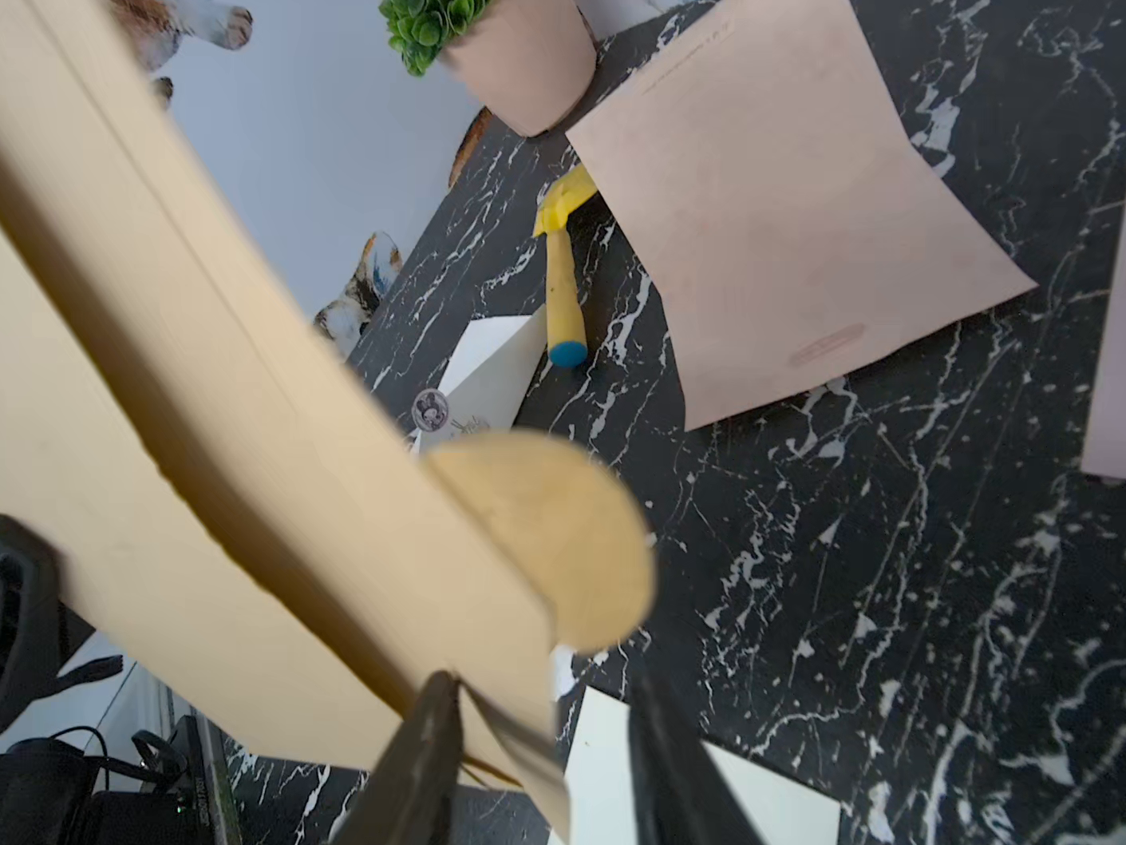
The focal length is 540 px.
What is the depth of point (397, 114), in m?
0.681
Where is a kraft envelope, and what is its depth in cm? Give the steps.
Position in the image: (810, 247)
Endpoints: (671, 42), (865, 364)
Apparent size = √((865 − 671)² + (364 − 42)²) = 376 px
True size ≈ 17.3 cm
Distance from the camera = focal length × true size / apparent size = 540 × 17.3 / 376 = 24.8 cm
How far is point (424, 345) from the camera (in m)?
0.513
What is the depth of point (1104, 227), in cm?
19.5
